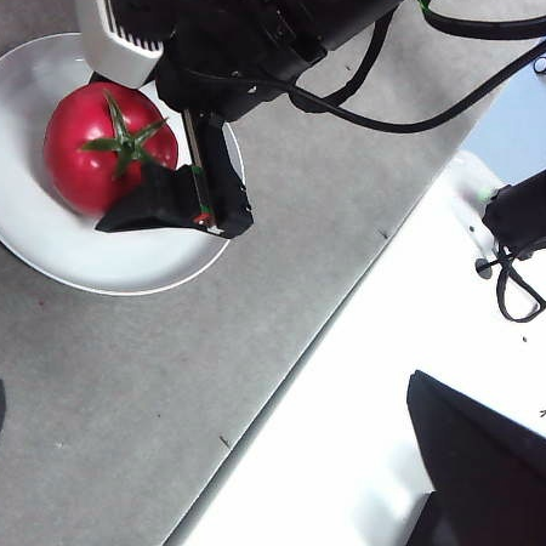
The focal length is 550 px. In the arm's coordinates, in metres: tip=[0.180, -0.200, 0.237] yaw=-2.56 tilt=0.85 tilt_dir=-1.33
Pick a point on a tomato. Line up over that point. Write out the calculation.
Tomato: at (106, 128)
Where the gripper would land: (74, 462)
Error right in the picture ≈ -0.010 m, after correcting for the viewing angle (in raw pixels, the point is right of the landing spot)
Error up in the picture ≈ 0.173 m
Picture right, in the arm's axes = (cos(yaw), sin(yaw)) = (cos(-2.56), sin(-2.56)) = (-0.836, -0.549)
Picture up, in the arm's axes = (-sin(yaw), cos(yaw)) = (0.549, -0.836)
Move = error right · picture right + error up · picture up = -0.010 · (-0.836, -0.549) + 0.173 · (0.549, -0.836) = (0.103, -0.139) m
Target = tip + move = (0.180, -0.200) + (0.103, -0.139) = (0.283, -0.339) m
Length of the move = √(0.103² + (-0.139)²) = 0.173 m
Lined up already (within 0.02 m)? 0.173 ≥ 0.02, so no
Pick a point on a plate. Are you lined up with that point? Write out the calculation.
Plate: at (11, 103)
Where the gripper would land: (74, 462)
Error right in the picture ≈ -0.064 m
Error up in the picture ≈ 0.214 m
Picture right, in the arm's axes = (cos(yaw), sin(yaw)) = (cos(-2.56), sin(-2.56)) = (-0.836, -0.549)
Picture up, in the arm's axes = (-sin(yaw), cos(yaw)) = (0.549, -0.836)
Move = error right · picture right + error up · picture up = -0.064 · (-0.836, -0.549) + 0.214 · (0.549, -0.836) = (0.171, -0.144) m
Target = tip + move = (0.180, -0.200) + (0.171, -0.144) = (0.351, -0.344) m
Length of the move = √(0.171² + (-0.144)²) = 0.224 m
Lined up (within 0.02 m)? 0.224 ≥ 0.02, so no
